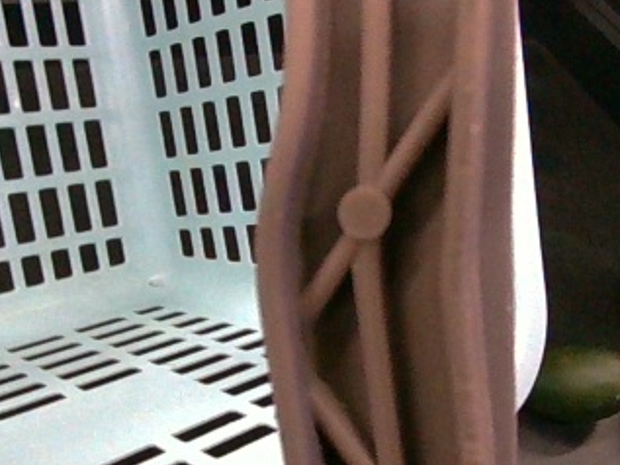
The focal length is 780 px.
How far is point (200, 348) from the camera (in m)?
0.32
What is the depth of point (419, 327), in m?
0.07
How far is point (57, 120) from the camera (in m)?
0.34
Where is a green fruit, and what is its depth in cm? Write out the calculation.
Pixel: (587, 385)
Endpoints: (581, 346), (581, 422)
Size in the image = 422 - 346 = 76 px
True size ~ 5.9 cm
Depth = focal length * true size / size in the image = 780 * 5.9 / 76 = 60.6 cm
